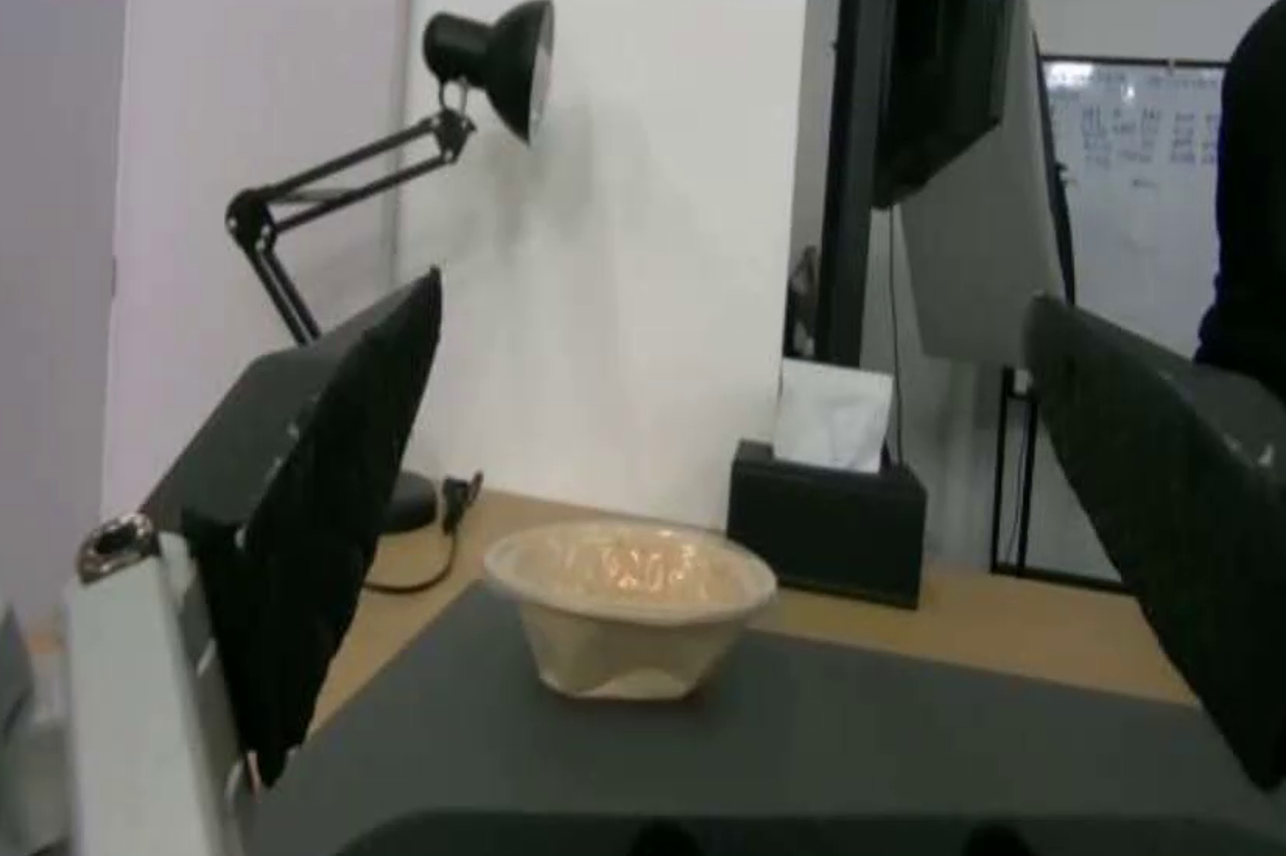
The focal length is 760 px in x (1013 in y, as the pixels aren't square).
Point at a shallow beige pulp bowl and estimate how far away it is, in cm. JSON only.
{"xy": [654, 626], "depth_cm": 49.6}
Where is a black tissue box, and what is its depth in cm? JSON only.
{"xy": [841, 533], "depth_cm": 77.0}
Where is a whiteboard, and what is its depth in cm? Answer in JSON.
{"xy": [1137, 125], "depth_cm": 264.4}
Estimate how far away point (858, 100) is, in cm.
104.3
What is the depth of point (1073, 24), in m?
2.822
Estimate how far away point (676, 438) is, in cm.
96.6
